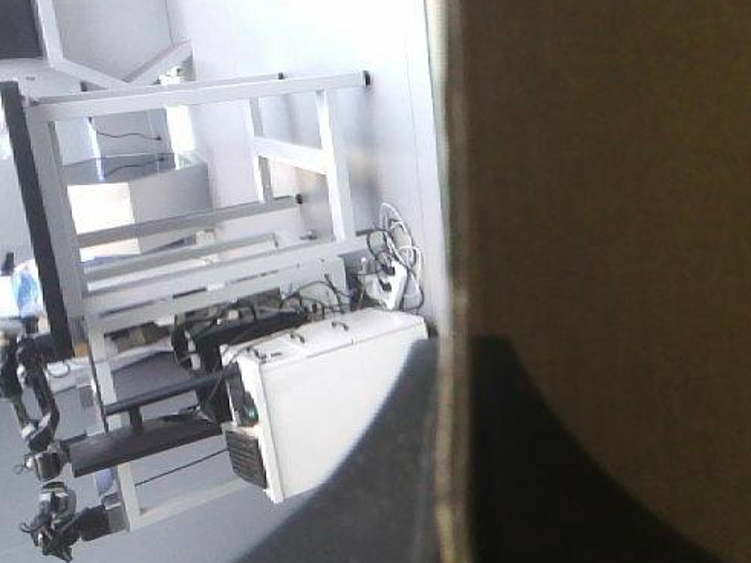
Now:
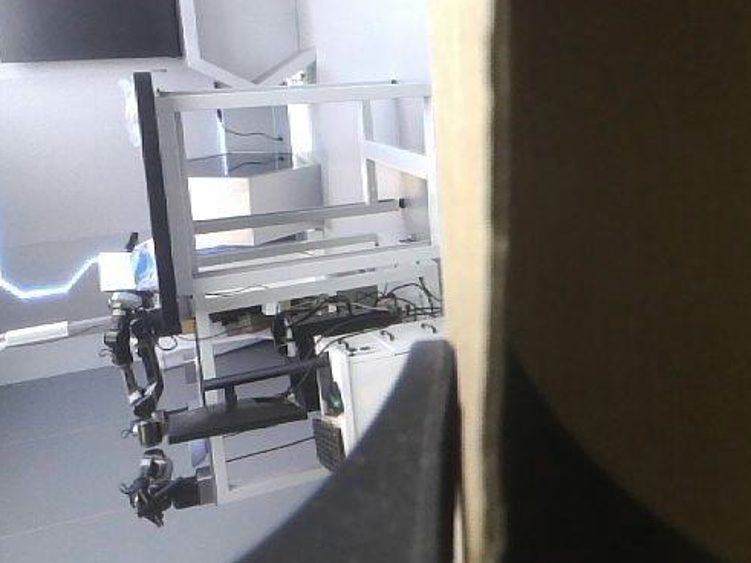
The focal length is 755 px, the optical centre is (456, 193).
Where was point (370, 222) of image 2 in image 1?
[267, 221]
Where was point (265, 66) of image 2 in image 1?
[136, 63]
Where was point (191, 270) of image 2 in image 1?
[80, 289]
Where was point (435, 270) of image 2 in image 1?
[341, 265]
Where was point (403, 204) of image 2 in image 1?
[300, 199]
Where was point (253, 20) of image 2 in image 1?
[119, 15]
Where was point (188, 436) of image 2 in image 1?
[96, 467]
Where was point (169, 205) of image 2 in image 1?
[50, 223]
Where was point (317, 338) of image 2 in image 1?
[223, 348]
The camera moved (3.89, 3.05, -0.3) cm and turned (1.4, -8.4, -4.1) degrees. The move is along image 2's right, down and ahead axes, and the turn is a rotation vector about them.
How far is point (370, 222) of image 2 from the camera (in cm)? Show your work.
Same point in image 1: (267, 221)
Lens distortion: small
Without the rotation = (267, 221) rotated by (-1.4, 8.4, 4.1) degrees = (379, 229)
Shift in x = 379 − 370 = 9 px, too small to triangulate
Depth ≈ 343.3 cm
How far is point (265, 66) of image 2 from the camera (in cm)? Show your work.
Same point in image 1: (136, 63)
Lens distortion: small
Without the rotation = (136, 63) rotated by (-1.4, 8.4, 4.1) degrees = (269, 70)
Shift in x = 269 − 265 = 4 px, too small to triangulate
Depth ≈ 454.5 cm
